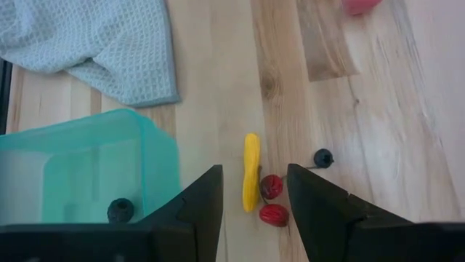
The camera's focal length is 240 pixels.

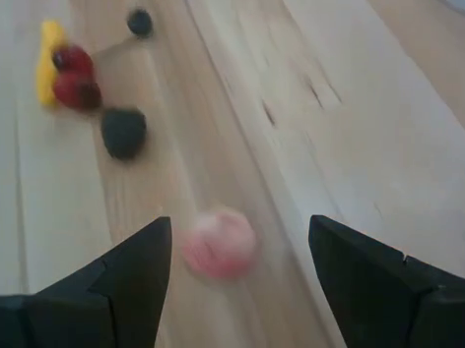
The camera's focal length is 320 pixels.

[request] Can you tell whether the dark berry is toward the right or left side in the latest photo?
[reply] Left.
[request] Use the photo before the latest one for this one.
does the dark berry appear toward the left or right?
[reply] Right.
